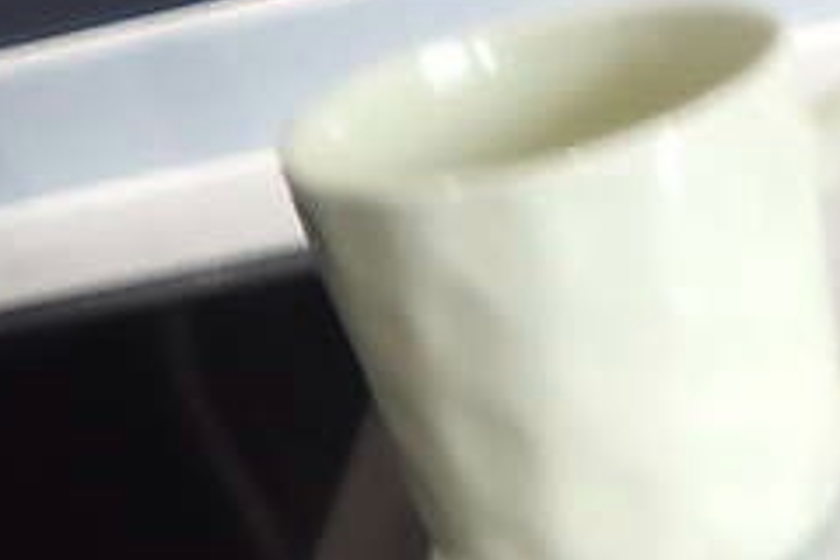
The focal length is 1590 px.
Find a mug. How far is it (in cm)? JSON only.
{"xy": [565, 222], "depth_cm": 24.4}
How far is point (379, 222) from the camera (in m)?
0.25
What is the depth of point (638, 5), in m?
0.30
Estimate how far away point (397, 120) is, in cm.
30.0
